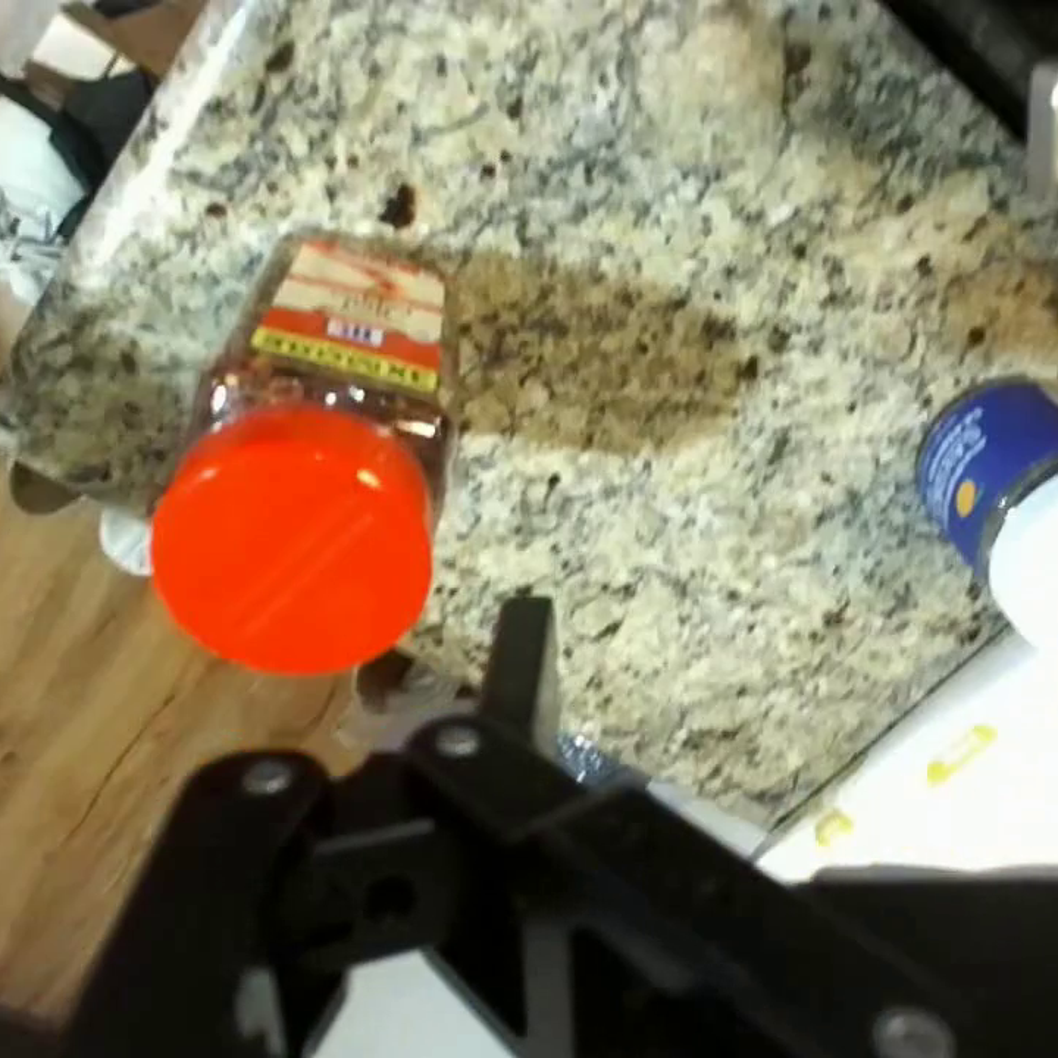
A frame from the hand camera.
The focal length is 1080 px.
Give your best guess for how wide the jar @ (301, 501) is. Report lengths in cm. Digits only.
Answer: 5.5
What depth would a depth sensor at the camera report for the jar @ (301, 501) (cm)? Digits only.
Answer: 21.2
